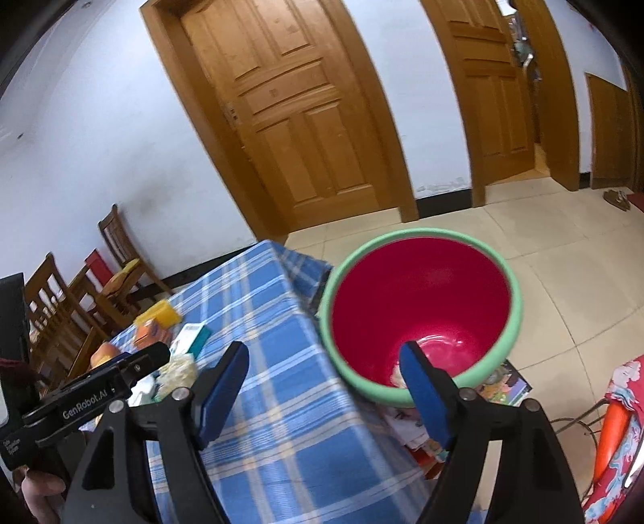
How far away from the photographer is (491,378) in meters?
0.359

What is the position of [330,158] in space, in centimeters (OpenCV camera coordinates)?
(5.0, -72.4, 134.9)

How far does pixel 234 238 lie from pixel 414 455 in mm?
1533

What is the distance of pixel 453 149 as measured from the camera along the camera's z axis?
40.05 inches

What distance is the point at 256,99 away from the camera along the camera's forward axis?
1131 mm

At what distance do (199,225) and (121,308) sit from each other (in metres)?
0.866

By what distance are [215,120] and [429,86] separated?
3.756ft

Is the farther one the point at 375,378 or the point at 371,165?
the point at 371,165

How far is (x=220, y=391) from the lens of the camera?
8.1 centimetres

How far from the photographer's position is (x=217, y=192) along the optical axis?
4.314 feet

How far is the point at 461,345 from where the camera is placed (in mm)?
415

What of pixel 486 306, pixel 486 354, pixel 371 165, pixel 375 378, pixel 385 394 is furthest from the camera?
pixel 371 165

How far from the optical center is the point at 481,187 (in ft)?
3.651

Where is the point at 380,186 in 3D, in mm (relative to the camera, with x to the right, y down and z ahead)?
(360, -574, 1425)

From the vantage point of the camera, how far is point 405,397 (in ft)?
0.633

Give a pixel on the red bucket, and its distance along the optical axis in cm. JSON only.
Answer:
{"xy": [423, 290], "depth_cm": 40.2}

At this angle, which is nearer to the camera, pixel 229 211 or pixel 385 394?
pixel 385 394

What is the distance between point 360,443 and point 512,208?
4.954 ft
